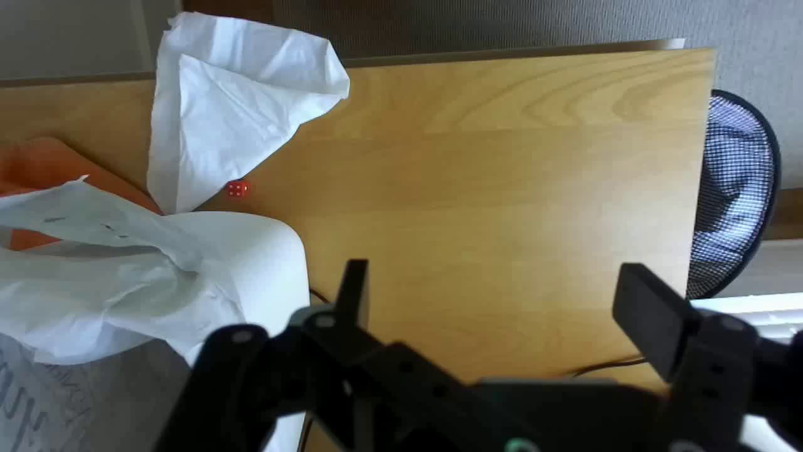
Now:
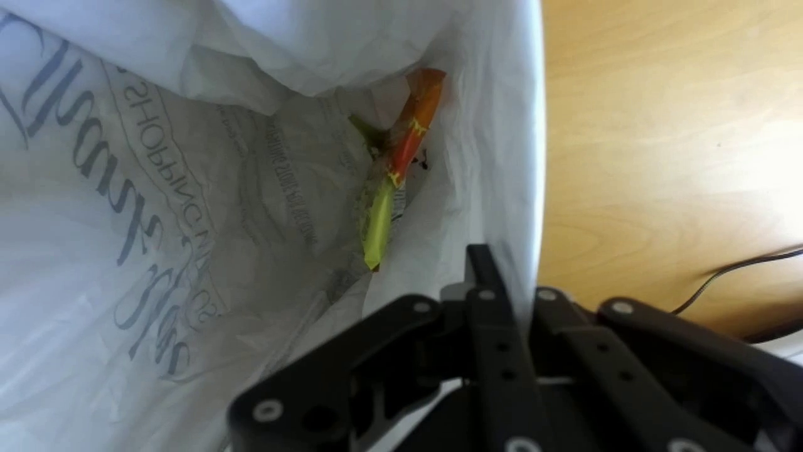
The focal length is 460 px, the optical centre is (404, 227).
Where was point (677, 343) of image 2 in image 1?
on the gripper
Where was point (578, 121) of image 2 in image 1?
[460, 244]
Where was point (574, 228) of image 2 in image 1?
[457, 331]
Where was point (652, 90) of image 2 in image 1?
[521, 224]
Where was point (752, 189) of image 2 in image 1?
[604, 308]
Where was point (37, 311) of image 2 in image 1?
out of view
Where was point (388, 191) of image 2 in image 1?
hidden
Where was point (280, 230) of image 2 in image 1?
hidden
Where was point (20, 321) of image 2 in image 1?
out of view
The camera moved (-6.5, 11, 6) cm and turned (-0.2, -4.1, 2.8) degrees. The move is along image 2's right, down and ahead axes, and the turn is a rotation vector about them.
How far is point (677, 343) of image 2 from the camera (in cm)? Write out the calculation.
In image 1: it moves with the camera, so can't triangulate
Depth by eye ~ 10.6 cm
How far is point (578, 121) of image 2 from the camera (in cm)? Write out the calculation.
In image 1: (460, 244)
Lens distortion: small
With the camera's turn undone = (460, 244) rotated by (0.2, 4.1, -2.8) degrees = (494, 239)
Shift in y = 239 - 121 = 118 px
Pixels from centre = 239 - 227 = 12 px
Depth = (focal length * move down - pixels from centre * move ahead) / shift = (460 * 11 - 12 * 6) / 118 = (5060 - 72) / 118 = 4988 / 118 = 42.3 cm
